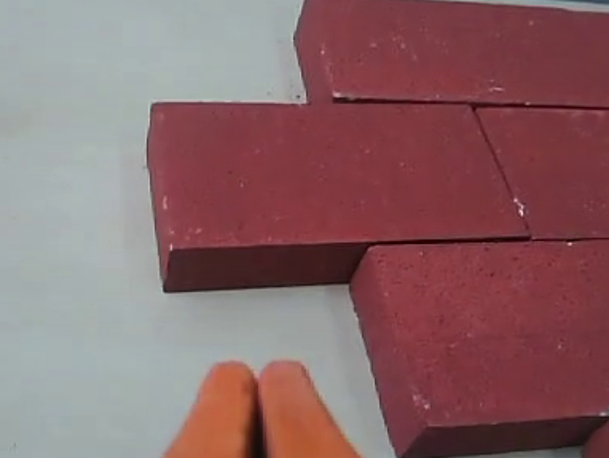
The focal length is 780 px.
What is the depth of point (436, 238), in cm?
49.8
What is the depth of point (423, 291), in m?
0.472
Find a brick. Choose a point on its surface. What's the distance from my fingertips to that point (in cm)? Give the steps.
Where the fingertips would meet: at (259, 424), depth ≈ 12.0 cm
Brick: at (507, 347), depth ≈ 45.8 cm
Forward = object depth - fingertip depth = 45.8 - 12.0 = 33.8 cm
Right of the fingertips ≈ 14.9 cm
Down from the fingertips ≈ 4.5 cm
Total distance = √(forward² + right² + down²) = √(33.8² + 14.9² + 4.5²) = 37.2 cm
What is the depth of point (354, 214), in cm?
49.6
